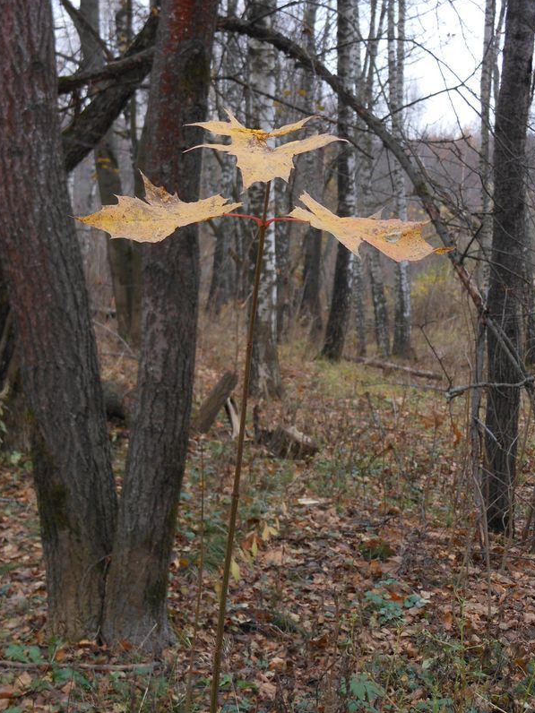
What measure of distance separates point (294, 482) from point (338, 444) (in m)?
0.73

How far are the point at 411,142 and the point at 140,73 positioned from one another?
1.78 metres

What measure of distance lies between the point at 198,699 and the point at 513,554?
2.02 meters

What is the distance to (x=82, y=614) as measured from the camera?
127 inches

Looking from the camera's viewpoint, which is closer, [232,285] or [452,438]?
[452,438]

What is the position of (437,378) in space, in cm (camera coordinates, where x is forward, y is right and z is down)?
(1019, 257, 33)

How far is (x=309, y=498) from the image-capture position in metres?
5.09

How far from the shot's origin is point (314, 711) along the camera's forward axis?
8.21 ft

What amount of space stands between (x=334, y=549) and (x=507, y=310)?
184 cm

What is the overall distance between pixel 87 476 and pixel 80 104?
8.94ft

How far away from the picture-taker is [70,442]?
3.11 meters

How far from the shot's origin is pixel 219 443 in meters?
6.22

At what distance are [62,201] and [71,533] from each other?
5.08ft

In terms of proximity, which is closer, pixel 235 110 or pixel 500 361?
pixel 500 361

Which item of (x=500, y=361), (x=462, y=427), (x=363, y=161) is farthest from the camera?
(x=363, y=161)

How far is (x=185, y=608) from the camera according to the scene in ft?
11.8

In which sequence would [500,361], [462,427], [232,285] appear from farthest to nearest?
[232,285] → [462,427] → [500,361]

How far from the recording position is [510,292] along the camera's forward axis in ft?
12.7

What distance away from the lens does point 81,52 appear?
6747 mm

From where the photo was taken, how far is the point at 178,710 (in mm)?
2644

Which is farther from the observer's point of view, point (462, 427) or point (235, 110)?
point (235, 110)

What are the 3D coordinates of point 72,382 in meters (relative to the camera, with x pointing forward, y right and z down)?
(3.10, -0.90, 0.12)

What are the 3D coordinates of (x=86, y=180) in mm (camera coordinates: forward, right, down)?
(28258, -7621, -7415)
